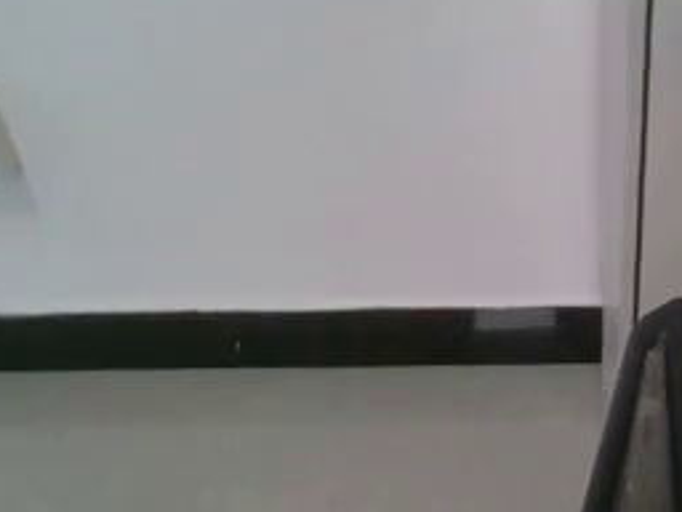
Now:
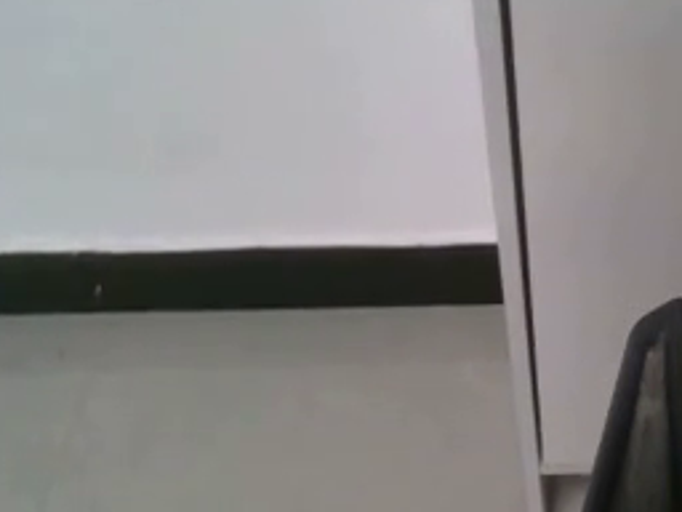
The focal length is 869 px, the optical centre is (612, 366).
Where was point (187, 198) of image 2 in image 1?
[330, 268]
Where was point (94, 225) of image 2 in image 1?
[250, 290]
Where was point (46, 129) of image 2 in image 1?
[231, 209]
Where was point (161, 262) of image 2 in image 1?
[299, 322]
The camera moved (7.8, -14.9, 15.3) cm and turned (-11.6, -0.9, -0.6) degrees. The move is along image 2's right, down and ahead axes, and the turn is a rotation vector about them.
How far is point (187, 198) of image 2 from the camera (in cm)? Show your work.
In image 1: (330, 268)
Lens distortion: small
With the camera's turn undone = (330, 268) rotated by (11.6, 0.9, 0.6) degrees = (335, 81)
Disparity in x = 335 − 187 = 148 px
Pixels from centre = 335 − 612 = -277 px
Depth = (focal length × move right − pixels from centre × move ahead) / disparity = (869 × 7.8 − (-277) × 15.3) / 148 = (6778.2 − (-4238.1)) / 148 = 11016.3 / 148 = 74.4 cm
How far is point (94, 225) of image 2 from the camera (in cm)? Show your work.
In image 1: (250, 290)
Lens distortion: small
With the camera's turn undone = (250, 290) rotated by (11.6, 0.9, 0.6) degrees = (254, 104)
Disparity in x = 254 − 94 = 160 px
Pixels from centre = 254 − 612 = -358 px
Depth = (focal length × move right − pixels from centre × move ahead) / disparity = (869 × 7.8 − (-358) × 15.3) / 160 = (6778.2 − (-5477.4)) / 160 = 12255.6 / 160 = 76.6 cm
